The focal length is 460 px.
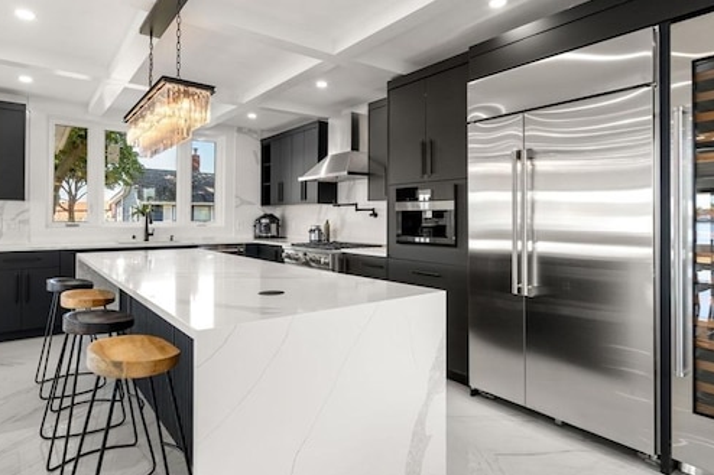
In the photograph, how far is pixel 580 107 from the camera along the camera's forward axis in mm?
2475

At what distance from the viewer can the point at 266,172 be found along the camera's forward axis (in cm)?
667

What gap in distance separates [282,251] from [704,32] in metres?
4.35

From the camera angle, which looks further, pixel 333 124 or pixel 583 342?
pixel 333 124

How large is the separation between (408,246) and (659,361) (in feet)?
6.43

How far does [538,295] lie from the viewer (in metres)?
2.72

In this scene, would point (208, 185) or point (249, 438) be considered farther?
point (208, 185)

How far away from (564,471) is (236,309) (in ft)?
5.86

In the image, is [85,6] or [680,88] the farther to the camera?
[85,6]

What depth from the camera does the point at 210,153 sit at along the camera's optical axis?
6523 mm

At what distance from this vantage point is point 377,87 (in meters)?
4.48

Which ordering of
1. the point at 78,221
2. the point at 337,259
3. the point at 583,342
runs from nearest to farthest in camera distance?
the point at 583,342
the point at 337,259
the point at 78,221

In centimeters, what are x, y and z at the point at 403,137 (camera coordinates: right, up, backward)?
(40, 85, -389)

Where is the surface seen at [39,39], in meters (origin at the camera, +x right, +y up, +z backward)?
(-2.37, 1.48, -3.35)

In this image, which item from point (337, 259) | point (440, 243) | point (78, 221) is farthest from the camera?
point (78, 221)

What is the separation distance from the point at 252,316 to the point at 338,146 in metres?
4.29

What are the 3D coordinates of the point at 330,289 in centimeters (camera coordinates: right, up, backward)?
(-12, -22, -202)

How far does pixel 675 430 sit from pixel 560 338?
2.07ft

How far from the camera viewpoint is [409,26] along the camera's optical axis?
292 centimetres

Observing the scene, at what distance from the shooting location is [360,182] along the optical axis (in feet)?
17.1

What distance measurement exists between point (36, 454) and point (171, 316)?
160 cm

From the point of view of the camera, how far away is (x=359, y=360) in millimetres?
1656

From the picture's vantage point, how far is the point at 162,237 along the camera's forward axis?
19.7 feet
